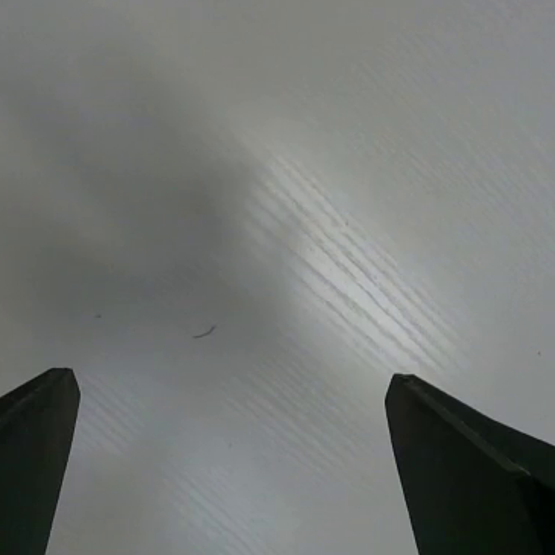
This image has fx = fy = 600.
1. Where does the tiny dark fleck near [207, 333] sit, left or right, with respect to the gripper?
left
